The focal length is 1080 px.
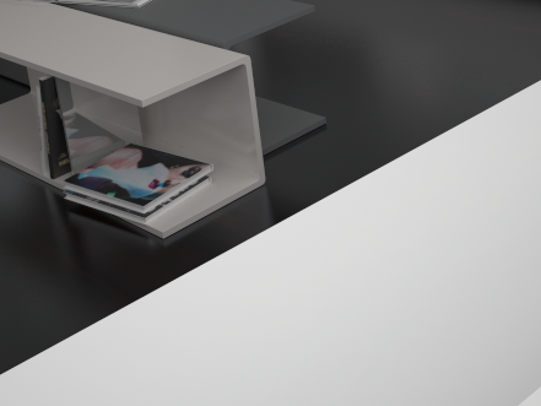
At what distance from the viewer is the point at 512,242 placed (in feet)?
1.57

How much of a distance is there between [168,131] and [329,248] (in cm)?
220

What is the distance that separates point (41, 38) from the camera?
102 inches

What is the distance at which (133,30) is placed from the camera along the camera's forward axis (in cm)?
257

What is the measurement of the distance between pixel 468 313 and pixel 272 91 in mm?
2551

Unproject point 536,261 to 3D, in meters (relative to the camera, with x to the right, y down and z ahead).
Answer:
(0.11, 0.02, 0.46)

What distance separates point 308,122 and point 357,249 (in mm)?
2237

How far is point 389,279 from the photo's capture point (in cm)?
46

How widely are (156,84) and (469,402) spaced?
1.89 m

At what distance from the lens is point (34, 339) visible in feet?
6.70

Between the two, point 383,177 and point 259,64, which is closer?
point 383,177

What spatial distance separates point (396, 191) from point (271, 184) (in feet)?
6.38

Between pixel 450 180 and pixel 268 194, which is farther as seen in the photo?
pixel 268 194

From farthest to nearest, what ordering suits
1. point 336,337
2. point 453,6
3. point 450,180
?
point 453,6 > point 450,180 > point 336,337

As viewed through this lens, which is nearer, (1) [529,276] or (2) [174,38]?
(1) [529,276]

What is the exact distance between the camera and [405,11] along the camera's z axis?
344 cm

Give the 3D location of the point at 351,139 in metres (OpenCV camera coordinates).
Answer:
(0.20, -0.15, 2.64)

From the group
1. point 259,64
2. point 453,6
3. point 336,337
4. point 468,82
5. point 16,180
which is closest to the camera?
point 336,337

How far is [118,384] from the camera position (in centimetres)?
42

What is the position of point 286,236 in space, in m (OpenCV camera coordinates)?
(0.01, 0.01, 0.50)

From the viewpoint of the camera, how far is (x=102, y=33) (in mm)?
2570

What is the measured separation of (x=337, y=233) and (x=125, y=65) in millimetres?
1911

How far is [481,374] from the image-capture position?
0.40m
